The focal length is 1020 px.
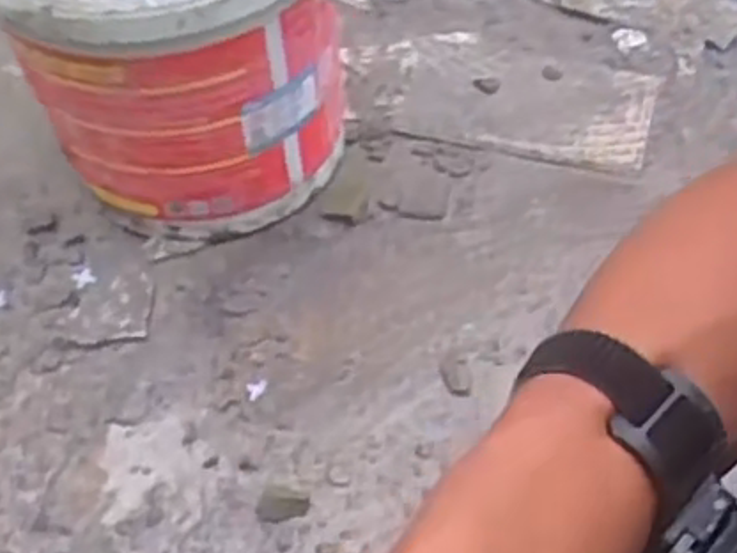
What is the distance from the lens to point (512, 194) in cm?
86.5

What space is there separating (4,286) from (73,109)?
172 mm

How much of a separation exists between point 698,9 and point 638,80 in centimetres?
10.1

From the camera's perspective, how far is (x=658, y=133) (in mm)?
883

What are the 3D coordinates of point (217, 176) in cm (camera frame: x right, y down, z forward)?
(-11.2, -7.5, 79.4)

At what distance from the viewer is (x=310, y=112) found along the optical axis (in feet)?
2.644

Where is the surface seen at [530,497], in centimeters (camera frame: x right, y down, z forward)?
(4.5, 6.1, 27.6)

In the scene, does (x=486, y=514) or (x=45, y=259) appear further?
(x=45, y=259)

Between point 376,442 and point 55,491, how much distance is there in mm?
223

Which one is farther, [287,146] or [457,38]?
[457,38]

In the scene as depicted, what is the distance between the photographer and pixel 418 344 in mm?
784

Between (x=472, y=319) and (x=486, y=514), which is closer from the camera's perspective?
(x=486, y=514)

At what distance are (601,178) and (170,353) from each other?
0.380 meters

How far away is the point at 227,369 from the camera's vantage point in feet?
2.580

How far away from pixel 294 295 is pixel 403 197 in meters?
0.130

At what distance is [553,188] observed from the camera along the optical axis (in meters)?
0.862

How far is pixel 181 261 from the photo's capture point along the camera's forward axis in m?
0.849

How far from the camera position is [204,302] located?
0.822m

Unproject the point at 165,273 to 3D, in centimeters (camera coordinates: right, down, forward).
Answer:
(-15.9, -0.1, 84.4)

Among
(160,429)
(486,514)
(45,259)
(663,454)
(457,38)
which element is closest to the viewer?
(486,514)

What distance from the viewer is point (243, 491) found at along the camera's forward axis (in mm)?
723

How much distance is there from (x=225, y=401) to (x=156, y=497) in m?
0.085

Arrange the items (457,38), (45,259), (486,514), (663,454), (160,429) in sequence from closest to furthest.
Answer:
(486,514)
(663,454)
(160,429)
(45,259)
(457,38)
